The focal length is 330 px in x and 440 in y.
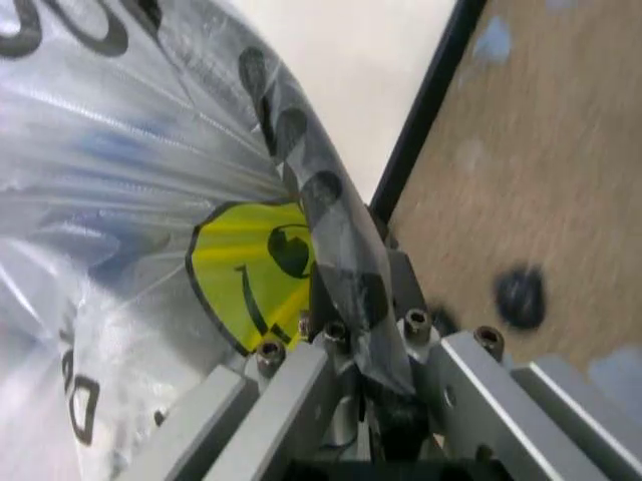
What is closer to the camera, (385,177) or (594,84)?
(594,84)

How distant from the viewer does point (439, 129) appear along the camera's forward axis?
1.621 ft

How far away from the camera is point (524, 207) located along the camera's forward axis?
396 mm

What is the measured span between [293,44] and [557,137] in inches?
12.51

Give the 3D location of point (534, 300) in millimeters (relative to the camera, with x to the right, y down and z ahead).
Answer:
(252, 50, 376)

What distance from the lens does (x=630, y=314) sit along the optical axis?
1.025 ft

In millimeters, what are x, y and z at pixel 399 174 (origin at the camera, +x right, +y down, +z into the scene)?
(131, -81, 518)

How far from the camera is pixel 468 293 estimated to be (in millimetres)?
434

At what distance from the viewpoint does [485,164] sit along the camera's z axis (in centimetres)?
43.8

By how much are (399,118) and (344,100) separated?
0.335 feet

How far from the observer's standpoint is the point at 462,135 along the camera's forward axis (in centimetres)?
46.6

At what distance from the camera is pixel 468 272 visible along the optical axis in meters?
0.438

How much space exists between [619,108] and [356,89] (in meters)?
0.284

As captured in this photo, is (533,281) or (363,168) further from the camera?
(363,168)

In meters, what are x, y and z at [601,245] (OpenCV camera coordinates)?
(0.296, 0.002, 0.335)

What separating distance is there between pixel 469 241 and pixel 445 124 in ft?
0.460

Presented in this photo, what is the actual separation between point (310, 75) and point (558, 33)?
11.93 inches

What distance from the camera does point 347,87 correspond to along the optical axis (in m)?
0.418

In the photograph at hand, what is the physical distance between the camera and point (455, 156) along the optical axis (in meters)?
0.471

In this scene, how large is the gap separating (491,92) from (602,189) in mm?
165
